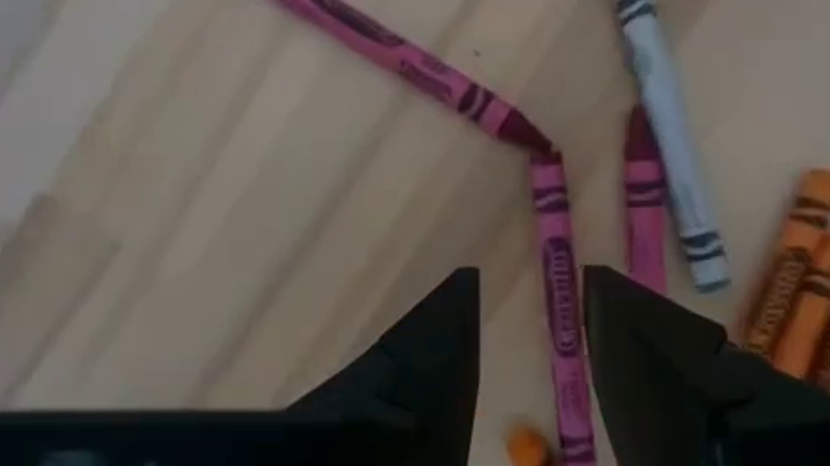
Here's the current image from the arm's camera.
- Where's the pink crayon at column 558, row 314 relative to you, gripper frame, all three ways (m)? Answer in a sentence.
- The arm brings its fingertips to the pink crayon at column 558, row 314 by translating the gripper 0.007 m to the right, 0.020 m down and 0.026 m forward.
